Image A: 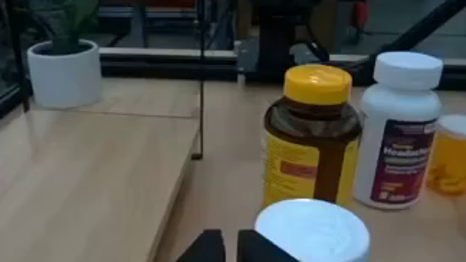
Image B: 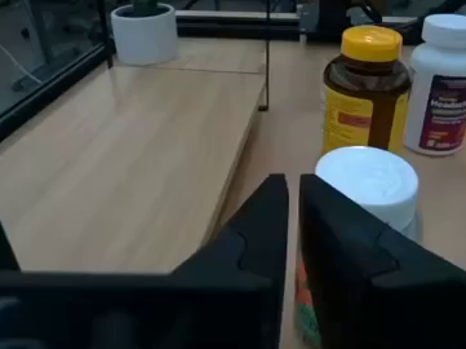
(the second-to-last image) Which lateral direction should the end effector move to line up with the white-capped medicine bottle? right
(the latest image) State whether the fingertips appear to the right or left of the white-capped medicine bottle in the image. left
